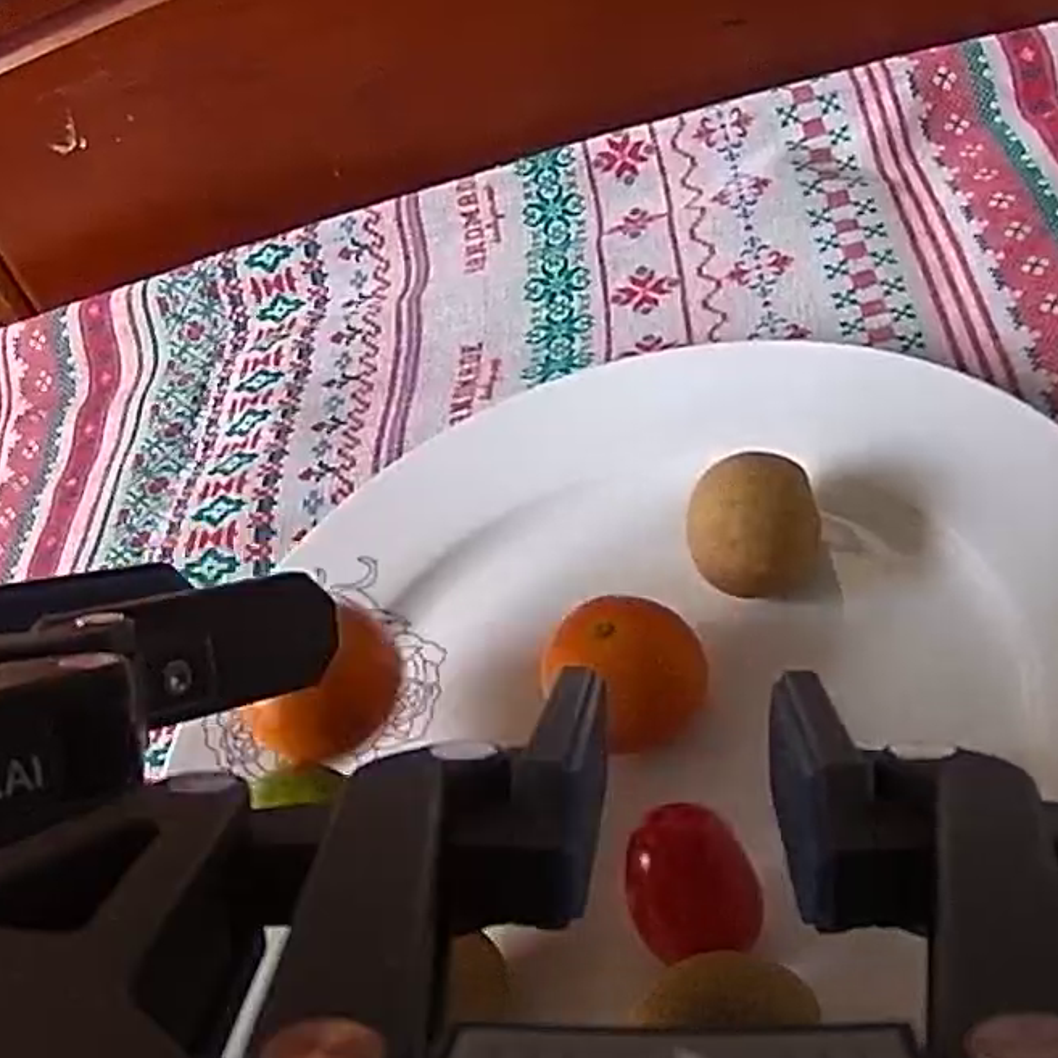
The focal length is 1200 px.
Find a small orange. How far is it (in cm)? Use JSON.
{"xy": [641, 644], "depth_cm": 21.0}
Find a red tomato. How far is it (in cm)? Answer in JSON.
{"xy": [694, 899], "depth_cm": 17.3}
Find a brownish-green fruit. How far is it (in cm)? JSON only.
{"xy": [757, 537], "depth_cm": 22.5}
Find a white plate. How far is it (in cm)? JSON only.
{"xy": [1008, 609], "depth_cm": 21.6}
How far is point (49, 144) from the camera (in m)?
0.37
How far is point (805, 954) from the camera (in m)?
0.18
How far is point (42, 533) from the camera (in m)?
0.33
